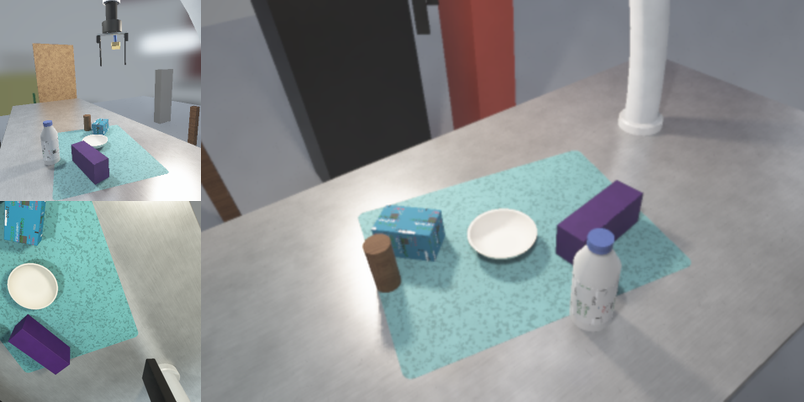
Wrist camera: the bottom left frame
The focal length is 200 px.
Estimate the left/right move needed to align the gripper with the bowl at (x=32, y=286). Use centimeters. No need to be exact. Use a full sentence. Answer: Lining my fingers up with the bowl at (x=32, y=286) takes a sideways move of 8 cm to the left.
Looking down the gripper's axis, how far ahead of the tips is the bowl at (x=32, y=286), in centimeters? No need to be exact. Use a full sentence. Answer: The along-axis distance from the fingertips to the bowl at (x=32, y=286) works out to 32 cm.
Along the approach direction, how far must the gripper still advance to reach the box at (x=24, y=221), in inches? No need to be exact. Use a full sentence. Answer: The box at (x=24, y=221) lies ahead of the gripper tips, along the gripper axis, by 11 in.
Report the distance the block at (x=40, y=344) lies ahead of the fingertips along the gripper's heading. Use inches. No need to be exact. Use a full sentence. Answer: In the gripper's forward direction, the gap from the tips to the block at (x=40, y=344) measures 10 in.
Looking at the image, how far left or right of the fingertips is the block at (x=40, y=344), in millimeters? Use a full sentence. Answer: Compared with the fingertips, the block at (x=40, y=344) sits off to the side by 66 mm to the left.
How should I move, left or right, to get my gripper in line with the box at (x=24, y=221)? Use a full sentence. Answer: To reach the box at (x=24, y=221), the hand has to go left.
